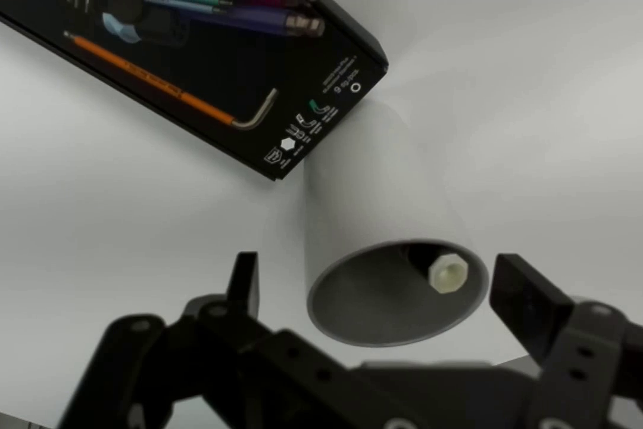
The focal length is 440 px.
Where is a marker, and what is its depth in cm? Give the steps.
Location: (449, 273)
Edge pixels: (423, 277), (450, 249)
Size in pixels = √((450 − 423)² + (277 − 249)²) = 39 px
Physical size ≈ 1.5 cm
Depth = focal length × physical size / size in pixels = 440 × 1.5 / 39 = 16.9 cm
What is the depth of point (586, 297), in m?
0.437
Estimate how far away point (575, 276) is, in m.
0.413
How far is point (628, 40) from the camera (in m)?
0.258
